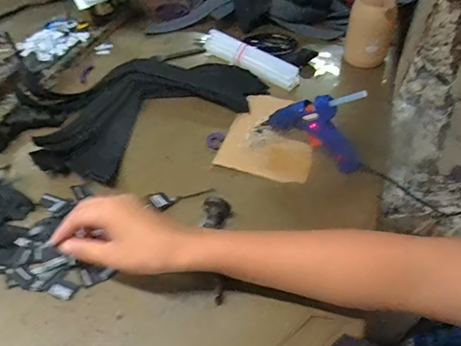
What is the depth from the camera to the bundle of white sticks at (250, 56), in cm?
67.8
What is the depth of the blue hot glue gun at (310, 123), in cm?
51.6
